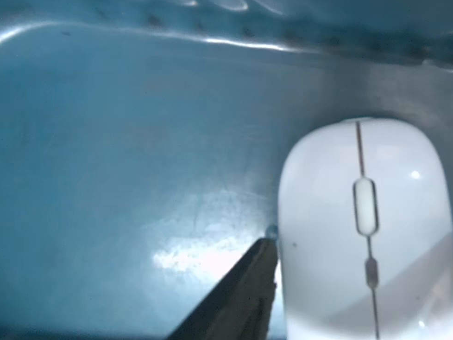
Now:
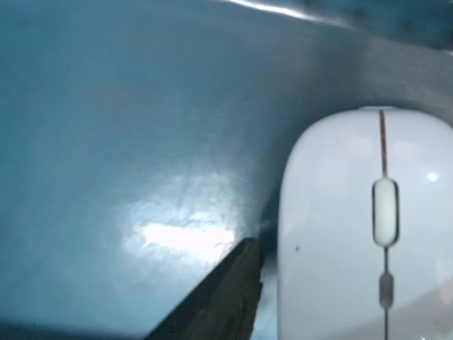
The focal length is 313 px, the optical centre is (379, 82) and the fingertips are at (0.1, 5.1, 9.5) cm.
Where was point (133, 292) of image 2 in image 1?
[163, 299]
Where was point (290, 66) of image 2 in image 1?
[280, 91]
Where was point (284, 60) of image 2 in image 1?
[274, 87]
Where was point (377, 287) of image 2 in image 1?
[363, 271]
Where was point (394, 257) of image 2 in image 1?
[376, 244]
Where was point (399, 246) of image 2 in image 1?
[379, 234]
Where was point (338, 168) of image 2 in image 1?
[323, 173]
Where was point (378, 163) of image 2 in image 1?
[357, 166]
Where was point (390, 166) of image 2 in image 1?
[367, 168]
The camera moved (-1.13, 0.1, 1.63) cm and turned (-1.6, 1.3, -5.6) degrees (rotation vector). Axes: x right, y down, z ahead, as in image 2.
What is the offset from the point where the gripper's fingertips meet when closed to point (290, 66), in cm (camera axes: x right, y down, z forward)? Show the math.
In image 1: (280, 91)
Lens distortion: small
Corrected for the turn = (280, 91) rotated by (1.6, -1.3, 5.6) degrees = (272, 72)
Parallax in x = 272 - 290 = -18 px
Pixels from centre = 272 - 379 = -107 px
Depth = (focal length * move right - pixels from centre * move ahead) / parallax = (313 * (-1.13) - (-107) * 1.63) / (-18) = (-353.69 - (-174.41)) / (-18) = -179.28 / (-18) = 10.0 cm
Right of the camera = (x - centre x) * depth / focal length = (290 - 379) * 10.0 / 313 = -2.8 cm
Down from the camera = (y - centre y) * depth / focal length = (66 - 82) * 10.0 / 313 = -0.5 cm
Offset = (right, down, depth) - fingertips = (-2.8, -0.5, 10.0) - (0.1, 5.1, 9.5) = (-2.9, -5.6, 0.5) cm
Is that point where the fingertips would close? no
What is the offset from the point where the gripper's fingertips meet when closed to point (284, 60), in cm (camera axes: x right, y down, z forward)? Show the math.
In image 1: (274, 87)
Lens distortion: small
Corrected for the turn = (274, 87) rotated by (1.6, -1.3, 5.6) degrees = (266, 68)
Parallax in x = 266 - 284 = -18 px
Pixels from centre = 266 - 379 = -113 px
Depth = (focal length * move right - pixels from centre * move ahead) / parallax = (313 * (-1.13) - (-113) * 1.63) / (-18) = (-353.69 - (-184.19)) / (-18) = -169.5 / (-18) = 9.4 cm
Right of the camera = (x - centre x) * depth / focal length = (284 - 379) * 9.4 / 313 = -2.9 cm
Down from the camera = (y - centre y) * depth / focal length = (60 - 82) * 9.4 / 313 = -0.7 cm
Offset = (right, down, depth) - fingertips = (-2.9, -0.7, 9.4) - (0.1, 5.1, 9.5) = (-3.0, -5.8, -0.1) cm
Is that point where the fingertips would close? no
